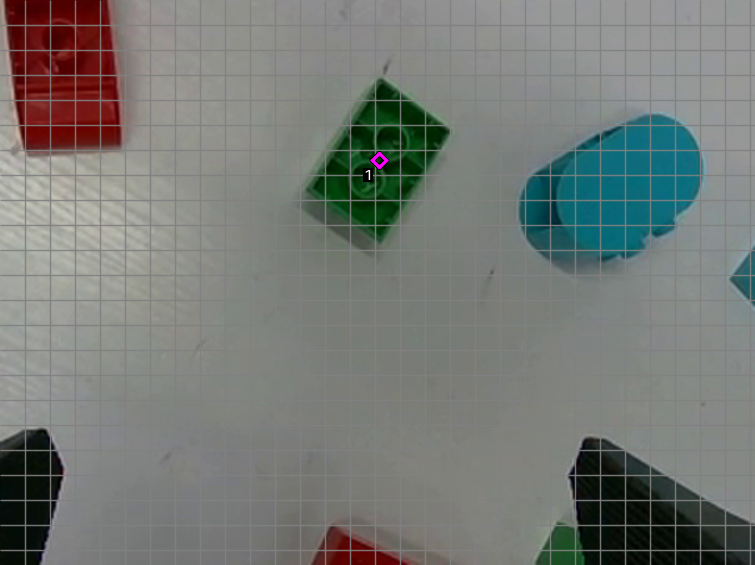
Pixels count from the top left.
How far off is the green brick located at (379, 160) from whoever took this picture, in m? 0.313 m
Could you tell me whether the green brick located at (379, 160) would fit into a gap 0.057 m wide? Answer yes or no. yes
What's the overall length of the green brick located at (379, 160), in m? 0.048 m
